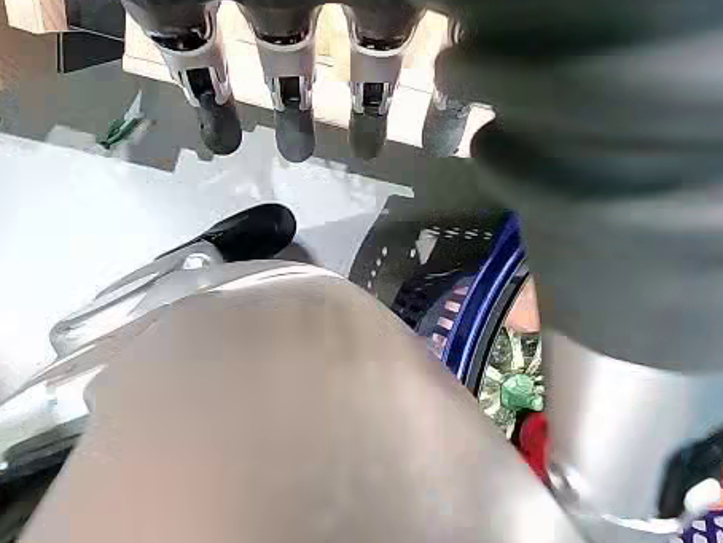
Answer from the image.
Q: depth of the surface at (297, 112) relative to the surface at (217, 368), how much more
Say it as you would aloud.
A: five centimetres
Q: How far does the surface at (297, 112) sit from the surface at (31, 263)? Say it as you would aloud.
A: fifty-five centimetres
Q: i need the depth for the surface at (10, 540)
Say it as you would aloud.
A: ten centimetres
